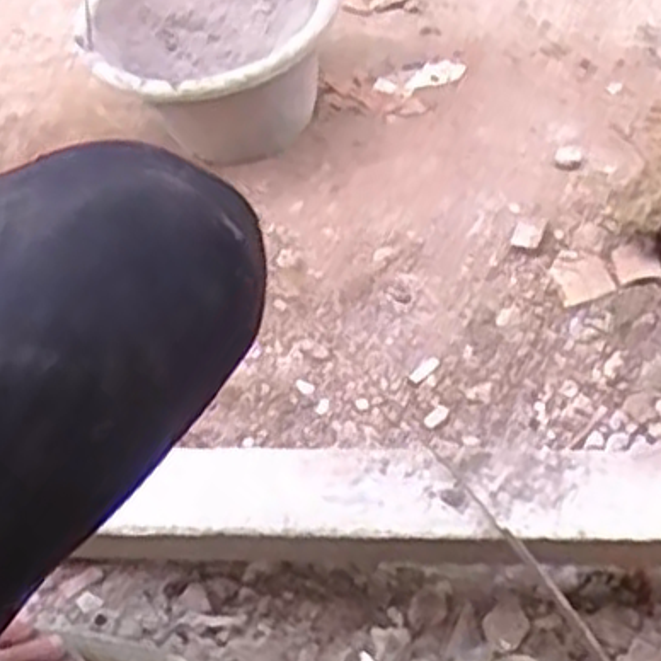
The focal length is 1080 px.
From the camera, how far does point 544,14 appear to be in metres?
1.23

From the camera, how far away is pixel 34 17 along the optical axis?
4.396 ft

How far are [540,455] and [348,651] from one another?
0.670 ft

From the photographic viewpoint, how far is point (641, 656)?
2.566 feet

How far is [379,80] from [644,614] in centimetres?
63.7

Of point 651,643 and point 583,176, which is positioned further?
point 583,176

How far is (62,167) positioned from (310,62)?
2.403ft

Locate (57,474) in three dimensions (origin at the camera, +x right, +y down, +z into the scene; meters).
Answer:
(-0.106, 0.056, 0.431)

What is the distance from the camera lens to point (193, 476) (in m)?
0.76

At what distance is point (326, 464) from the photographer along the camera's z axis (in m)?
0.76

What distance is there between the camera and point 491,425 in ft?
3.00

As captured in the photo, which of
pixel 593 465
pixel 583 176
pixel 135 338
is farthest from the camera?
pixel 583 176

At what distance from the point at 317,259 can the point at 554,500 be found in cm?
40.1

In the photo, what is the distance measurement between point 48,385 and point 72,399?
0.034 ft

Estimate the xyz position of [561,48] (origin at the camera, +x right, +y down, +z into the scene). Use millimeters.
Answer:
(263, -321, 1210)

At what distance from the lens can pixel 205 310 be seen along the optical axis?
429 millimetres

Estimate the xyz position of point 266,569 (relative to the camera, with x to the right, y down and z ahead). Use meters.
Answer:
(-0.048, 0.181, 0.835)

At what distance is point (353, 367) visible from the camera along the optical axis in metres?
0.97

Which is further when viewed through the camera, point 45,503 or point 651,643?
point 651,643

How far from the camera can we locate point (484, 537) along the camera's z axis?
717 mm

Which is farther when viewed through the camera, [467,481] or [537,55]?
[537,55]

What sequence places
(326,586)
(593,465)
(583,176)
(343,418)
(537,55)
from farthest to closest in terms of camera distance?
(537,55) > (583,176) > (343,418) > (326,586) > (593,465)

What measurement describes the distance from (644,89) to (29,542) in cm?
93.1
